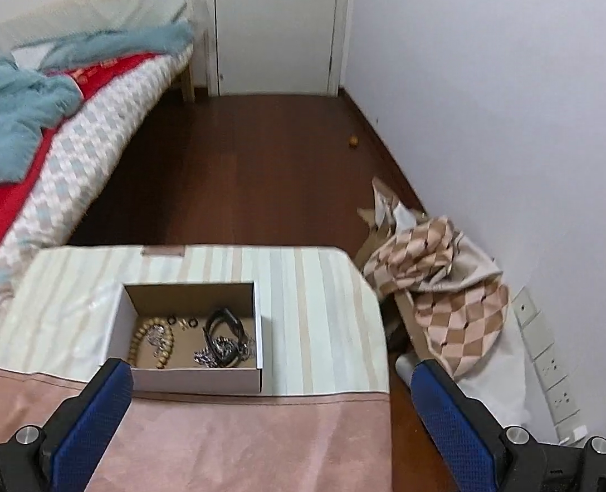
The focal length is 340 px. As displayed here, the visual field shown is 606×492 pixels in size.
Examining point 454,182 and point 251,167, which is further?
point 251,167

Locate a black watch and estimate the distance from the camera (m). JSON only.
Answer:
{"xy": [226, 318], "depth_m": 0.429}

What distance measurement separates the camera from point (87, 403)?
0.074 metres

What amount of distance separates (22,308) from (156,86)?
110.9 cm

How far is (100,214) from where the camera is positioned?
1.239m

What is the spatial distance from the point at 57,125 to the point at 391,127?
141.0 centimetres

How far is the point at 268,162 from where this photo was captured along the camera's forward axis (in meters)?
1.597

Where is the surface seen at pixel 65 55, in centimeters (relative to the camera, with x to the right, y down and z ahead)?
(-134.5, -115.1, 142.0)

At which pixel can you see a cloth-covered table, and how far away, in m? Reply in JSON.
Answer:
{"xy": [318, 310], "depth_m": 0.476}

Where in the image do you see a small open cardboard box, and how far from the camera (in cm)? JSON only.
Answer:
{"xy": [195, 379], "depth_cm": 33.9}

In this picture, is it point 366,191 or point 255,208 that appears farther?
point 366,191

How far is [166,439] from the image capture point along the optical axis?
32.2 centimetres

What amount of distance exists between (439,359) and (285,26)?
84.51 inches

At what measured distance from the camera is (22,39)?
144.0 centimetres

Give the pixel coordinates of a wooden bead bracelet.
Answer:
[142,340]

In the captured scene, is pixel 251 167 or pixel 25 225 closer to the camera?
pixel 25 225

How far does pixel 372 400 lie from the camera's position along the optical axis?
1.268 feet

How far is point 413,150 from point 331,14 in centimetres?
127.3

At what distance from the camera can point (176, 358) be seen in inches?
15.68

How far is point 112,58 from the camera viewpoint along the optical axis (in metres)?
1.370

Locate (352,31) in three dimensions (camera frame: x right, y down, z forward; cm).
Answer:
(35.5, -140.8, 192.5)
